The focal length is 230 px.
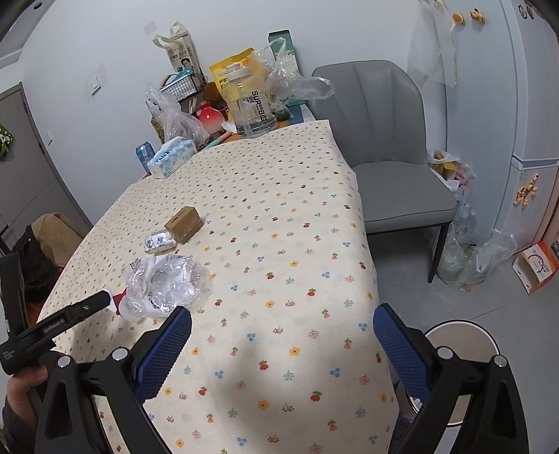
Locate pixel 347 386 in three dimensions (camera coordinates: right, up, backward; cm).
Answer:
(4.5, -10.6, -12.1)

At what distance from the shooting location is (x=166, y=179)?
23.21 inches

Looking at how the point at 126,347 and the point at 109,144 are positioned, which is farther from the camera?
the point at 109,144

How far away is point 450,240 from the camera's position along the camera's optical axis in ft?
2.438

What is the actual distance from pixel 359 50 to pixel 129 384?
1177 millimetres

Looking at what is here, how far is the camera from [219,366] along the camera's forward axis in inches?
6.16

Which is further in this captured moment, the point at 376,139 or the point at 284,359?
the point at 376,139

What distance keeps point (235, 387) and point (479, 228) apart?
1.197m

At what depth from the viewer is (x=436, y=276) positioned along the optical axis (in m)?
0.880

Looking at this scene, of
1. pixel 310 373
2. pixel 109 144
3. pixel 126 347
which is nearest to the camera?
pixel 310 373

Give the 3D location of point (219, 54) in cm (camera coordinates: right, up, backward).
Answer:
(-27.2, 79.6, -80.8)

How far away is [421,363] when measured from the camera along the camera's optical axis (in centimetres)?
5.8

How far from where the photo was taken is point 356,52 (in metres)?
0.768

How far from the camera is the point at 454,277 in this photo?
0.781 metres

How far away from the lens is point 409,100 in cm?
71.3

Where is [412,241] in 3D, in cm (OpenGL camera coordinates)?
(70.1, -6.9, -106.7)

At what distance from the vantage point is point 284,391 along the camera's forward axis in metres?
0.130

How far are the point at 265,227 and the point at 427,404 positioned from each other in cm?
24.9

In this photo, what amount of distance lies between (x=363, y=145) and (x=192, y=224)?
84.2 centimetres

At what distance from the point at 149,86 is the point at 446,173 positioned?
4.522ft

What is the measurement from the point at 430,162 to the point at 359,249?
3.377 feet

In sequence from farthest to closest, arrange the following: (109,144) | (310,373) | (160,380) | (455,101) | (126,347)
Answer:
(109,144)
(455,101)
(126,347)
(310,373)
(160,380)

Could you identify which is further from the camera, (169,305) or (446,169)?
(446,169)
